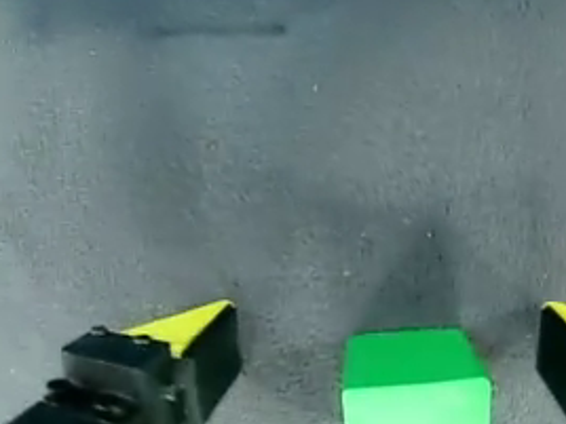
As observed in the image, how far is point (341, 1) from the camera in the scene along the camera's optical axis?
0.094 metres

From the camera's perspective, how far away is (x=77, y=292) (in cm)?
11.7

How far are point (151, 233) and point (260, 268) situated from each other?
0.029 m

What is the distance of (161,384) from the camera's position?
7.5cm

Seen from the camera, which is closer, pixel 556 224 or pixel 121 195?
pixel 556 224

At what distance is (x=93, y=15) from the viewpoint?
4.24 inches

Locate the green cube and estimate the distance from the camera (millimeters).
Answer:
[414, 410], 72 millimeters

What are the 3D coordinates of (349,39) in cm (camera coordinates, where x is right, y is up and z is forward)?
(1.4, 3.9, 9.4)

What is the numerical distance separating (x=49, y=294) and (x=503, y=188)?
127mm

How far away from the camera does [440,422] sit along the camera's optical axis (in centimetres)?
7.1

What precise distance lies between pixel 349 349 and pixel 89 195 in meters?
0.076

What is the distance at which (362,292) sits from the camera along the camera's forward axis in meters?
0.100

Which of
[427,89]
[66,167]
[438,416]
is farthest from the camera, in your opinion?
[66,167]

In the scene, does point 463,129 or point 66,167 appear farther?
point 66,167

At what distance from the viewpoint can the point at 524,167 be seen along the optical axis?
0.089 metres

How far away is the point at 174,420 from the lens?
78 millimetres

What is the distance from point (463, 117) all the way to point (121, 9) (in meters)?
0.092

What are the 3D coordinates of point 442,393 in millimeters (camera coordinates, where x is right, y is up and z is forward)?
(26, -33, 71)
